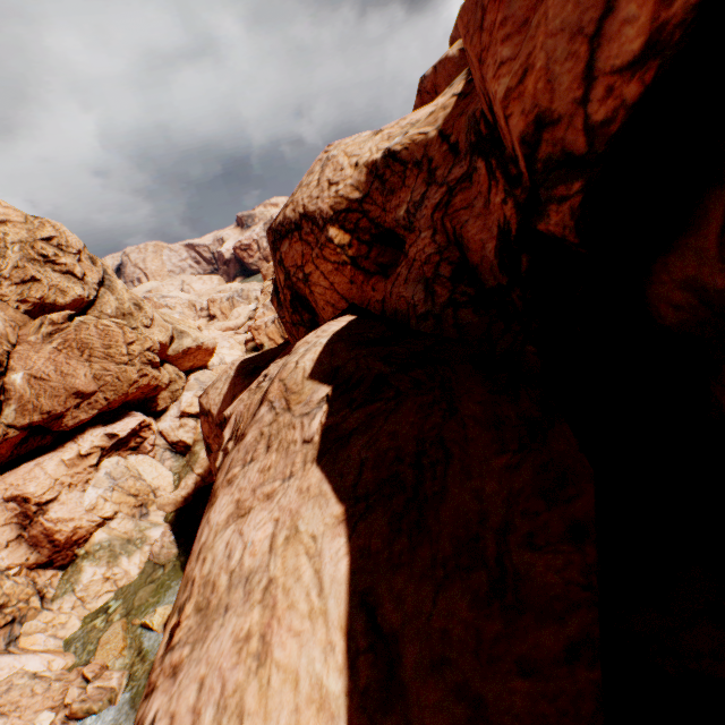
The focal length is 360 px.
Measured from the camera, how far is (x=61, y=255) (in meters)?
35.8

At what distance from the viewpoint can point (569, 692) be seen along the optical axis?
4.29 m

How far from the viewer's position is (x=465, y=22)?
23.5 feet

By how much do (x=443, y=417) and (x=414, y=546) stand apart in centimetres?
228

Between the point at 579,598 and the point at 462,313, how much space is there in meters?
6.87

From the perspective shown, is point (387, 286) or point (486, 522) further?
point (387, 286)

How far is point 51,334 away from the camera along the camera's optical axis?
33375 mm

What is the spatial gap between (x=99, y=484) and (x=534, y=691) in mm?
39656

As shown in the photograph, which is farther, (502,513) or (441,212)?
(441,212)

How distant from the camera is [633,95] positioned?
477 centimetres

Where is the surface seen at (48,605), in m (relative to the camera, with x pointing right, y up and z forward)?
(-24.55, -18.98, 28.31)

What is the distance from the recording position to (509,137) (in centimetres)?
702

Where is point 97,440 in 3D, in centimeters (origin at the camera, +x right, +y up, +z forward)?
(-2522, -740, 3456)

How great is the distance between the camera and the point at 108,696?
21.3m

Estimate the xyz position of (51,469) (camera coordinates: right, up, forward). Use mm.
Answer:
(-26418, -9095, 30797)

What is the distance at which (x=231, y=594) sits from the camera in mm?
6578

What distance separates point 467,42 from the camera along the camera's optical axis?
7.20 meters

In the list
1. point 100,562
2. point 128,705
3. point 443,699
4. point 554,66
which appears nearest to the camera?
point 443,699

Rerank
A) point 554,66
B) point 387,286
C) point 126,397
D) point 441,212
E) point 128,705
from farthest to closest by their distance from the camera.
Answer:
point 126,397 > point 128,705 > point 387,286 > point 441,212 > point 554,66

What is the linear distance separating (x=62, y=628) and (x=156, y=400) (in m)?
22.5

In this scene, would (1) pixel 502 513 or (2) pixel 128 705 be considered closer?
(1) pixel 502 513

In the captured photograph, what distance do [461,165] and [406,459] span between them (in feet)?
26.4

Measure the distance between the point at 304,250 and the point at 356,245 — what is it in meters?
2.76
